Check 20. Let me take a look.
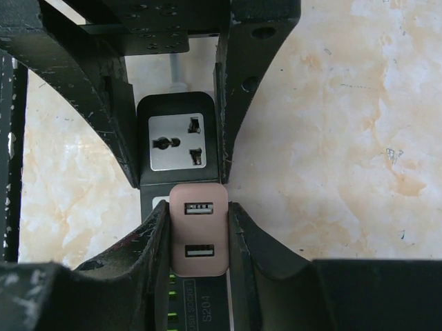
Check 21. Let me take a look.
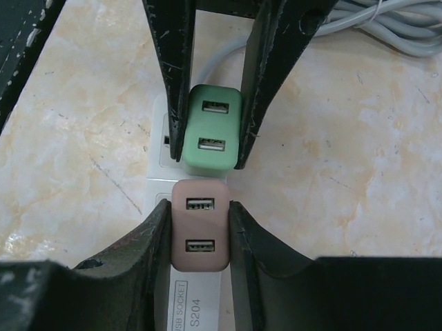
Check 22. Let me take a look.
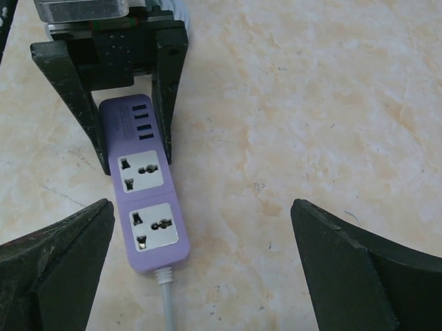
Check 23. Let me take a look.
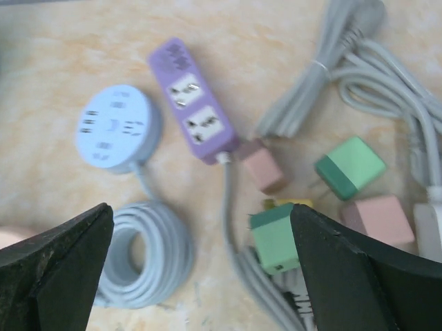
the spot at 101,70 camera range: 16.9 in
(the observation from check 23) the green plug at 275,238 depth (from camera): 9.2 in
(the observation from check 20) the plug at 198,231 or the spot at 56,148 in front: the plug at 198,231
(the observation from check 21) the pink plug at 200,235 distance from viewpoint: 3.9 in
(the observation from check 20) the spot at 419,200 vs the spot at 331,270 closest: the spot at 331,270
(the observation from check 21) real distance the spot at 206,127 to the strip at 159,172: 3.3 in
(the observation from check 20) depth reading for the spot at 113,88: 5.5 in
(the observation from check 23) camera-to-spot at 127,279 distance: 11.9 in
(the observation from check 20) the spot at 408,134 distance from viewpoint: 8.5 in
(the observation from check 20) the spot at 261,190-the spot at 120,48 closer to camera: the spot at 120,48
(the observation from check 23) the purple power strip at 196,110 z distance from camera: 12.7 in
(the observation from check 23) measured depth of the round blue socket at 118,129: 13.9 in
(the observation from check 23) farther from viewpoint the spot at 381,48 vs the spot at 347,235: the spot at 381,48
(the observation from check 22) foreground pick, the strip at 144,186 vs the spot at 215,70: the strip at 144,186
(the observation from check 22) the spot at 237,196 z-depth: 11.4 in
